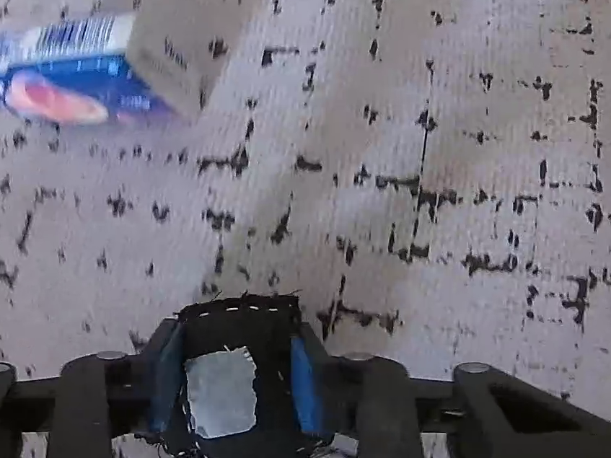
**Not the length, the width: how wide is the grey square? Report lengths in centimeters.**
1.6 centimetres

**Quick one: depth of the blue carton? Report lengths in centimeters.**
15.6 centimetres

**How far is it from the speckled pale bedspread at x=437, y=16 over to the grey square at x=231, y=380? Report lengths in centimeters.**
13.9 centimetres

